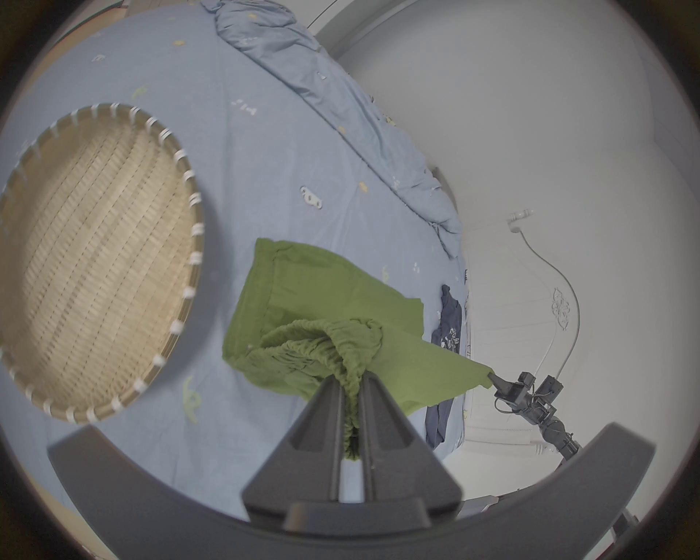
[request] Looking at this photo, would you say pixel (220, 206) is nearer to the camera than pixel (413, 133)? Yes or no?
[reply] yes
[request] dist pixel (366, 232) to pixel (214, 271)?
[reply] 12.8 inches
[request] Determine whether pixel (214, 271) is positioned farther from the camera than pixel (366, 232). Yes or no?
[reply] no
[request] How much further away from here is pixel (499, 171) than pixel (347, 122)?
[reply] 31.2 inches
[request] Tell me how far into the scene pixel (453, 182) sits, measured from the camera.
[reply] 58.0 inches
[request] How far apart are pixel (347, 122) and pixel (453, 182) in real space, point to point?
[reply] 58.2 inches
[request] How much is the distance from pixel (220, 206) to pixel (499, 171)?
[reply] 78.6 inches
